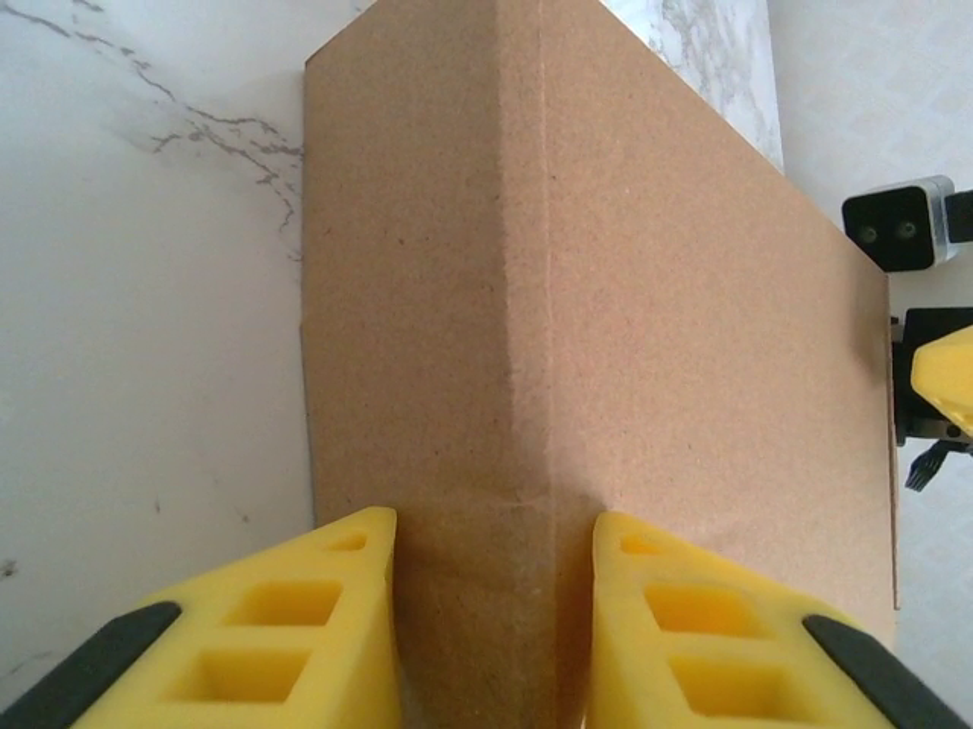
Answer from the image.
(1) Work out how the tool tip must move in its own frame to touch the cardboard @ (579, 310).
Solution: 0.5 inches to the right, 1.4 inches up, 0.5 inches forward
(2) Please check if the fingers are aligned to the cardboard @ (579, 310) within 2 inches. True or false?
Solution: True
